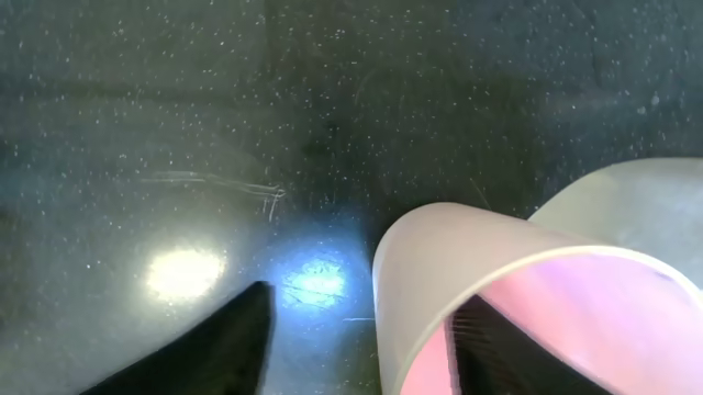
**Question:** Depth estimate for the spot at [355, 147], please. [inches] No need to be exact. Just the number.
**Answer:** 6

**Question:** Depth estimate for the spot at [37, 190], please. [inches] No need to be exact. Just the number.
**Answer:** 5

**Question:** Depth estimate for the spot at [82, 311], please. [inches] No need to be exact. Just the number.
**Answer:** 5

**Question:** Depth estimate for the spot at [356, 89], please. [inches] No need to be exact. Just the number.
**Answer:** 6

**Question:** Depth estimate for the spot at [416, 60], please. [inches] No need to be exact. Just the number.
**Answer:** 6

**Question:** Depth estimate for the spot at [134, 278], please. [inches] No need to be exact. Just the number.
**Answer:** 6

